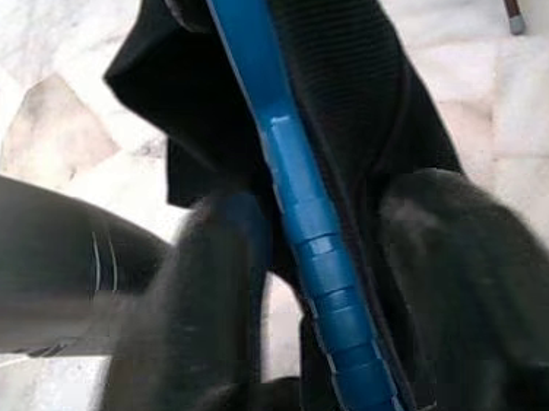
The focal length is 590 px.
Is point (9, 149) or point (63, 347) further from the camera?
point (9, 149)

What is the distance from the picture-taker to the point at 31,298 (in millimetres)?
278

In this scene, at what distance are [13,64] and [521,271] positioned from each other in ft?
4.616

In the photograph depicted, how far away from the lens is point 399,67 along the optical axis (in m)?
0.120

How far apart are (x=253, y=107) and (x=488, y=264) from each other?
0.055 metres

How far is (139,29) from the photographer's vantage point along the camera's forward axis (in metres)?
0.159

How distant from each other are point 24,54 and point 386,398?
54.78 inches

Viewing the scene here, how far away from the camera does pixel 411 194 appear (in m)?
0.091

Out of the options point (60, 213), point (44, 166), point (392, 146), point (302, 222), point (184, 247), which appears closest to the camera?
point (184, 247)

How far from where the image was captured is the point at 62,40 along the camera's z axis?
129.9 centimetres

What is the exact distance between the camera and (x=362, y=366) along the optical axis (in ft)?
0.312

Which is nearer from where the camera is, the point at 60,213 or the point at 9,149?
the point at 60,213

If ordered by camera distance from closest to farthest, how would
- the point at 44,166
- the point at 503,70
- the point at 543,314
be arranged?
1. the point at 543,314
2. the point at 503,70
3. the point at 44,166

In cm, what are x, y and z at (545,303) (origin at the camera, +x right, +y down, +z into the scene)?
(2.9, 1.0, 6.2)

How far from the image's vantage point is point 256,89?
0.107 m

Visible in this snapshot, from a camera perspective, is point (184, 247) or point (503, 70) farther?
point (503, 70)

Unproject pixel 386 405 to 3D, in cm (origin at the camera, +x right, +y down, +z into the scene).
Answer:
(1.8, 3.3, 9.4)

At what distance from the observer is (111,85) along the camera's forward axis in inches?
6.70

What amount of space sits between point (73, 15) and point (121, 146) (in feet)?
1.534

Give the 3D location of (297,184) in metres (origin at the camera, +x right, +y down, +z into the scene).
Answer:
(0.004, -0.004, 0.105)

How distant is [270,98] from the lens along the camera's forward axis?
0.355ft
